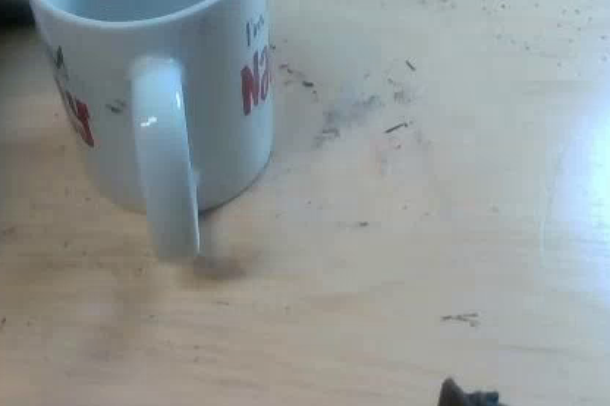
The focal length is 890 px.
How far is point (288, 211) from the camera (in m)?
0.35
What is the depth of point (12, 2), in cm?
42.8
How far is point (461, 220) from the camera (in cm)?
33.6
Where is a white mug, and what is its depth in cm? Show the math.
Pixel: (148, 5)
Edge pixels: (61, 91), (272, 76)
Size in the image = √((272 - 61)² + (91 - 76)²) = 212 px
Real size ≈ 7.8 cm
Depth = focal length · real size / size in the image = 890 · 7.8 / 212 = 32.7 cm
